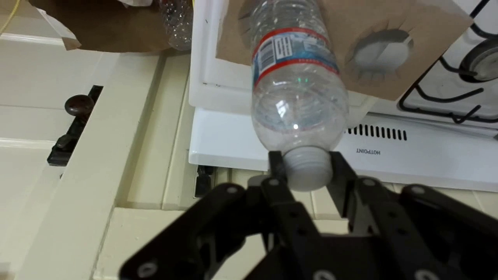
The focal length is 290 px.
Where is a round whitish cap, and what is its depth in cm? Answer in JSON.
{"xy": [306, 160], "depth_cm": 15.4}
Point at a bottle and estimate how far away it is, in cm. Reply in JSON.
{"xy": [300, 108], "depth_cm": 16.6}
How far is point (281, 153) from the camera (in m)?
0.160
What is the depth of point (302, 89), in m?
0.168
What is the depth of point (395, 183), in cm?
53.8
